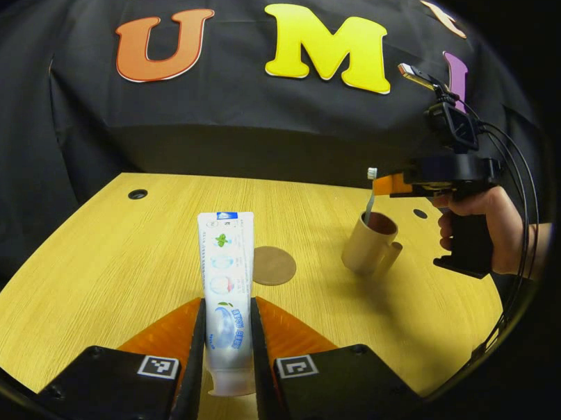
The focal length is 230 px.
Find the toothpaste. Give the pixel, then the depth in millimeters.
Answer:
(226, 282), 126 millimeters

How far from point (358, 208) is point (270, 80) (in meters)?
0.438

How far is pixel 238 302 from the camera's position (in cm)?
12.3

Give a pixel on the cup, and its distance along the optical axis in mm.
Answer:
[371,242], 315 mm

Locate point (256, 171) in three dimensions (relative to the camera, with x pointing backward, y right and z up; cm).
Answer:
(-60.4, -6.4, 12.1)

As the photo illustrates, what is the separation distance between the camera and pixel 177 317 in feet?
0.341

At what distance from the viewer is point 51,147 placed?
36.2cm

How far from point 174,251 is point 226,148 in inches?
13.97

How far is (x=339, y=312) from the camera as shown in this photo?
0.907 ft

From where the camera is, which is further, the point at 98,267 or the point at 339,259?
the point at 339,259

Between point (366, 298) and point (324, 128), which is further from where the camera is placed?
point (324, 128)

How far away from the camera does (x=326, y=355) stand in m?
0.070

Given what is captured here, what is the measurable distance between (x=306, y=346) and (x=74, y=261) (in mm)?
378

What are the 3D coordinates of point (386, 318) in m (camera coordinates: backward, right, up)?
(-0.269, 0.173, -0.181)

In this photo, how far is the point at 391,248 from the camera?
286 mm

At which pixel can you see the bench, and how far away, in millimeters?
(101, 269), 245 millimeters

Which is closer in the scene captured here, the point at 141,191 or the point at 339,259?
the point at 339,259

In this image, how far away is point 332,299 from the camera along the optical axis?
29.5 cm

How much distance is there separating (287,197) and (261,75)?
0.371m

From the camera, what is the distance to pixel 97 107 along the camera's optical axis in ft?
1.318

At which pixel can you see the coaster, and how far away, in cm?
[273, 265], 33.6 cm
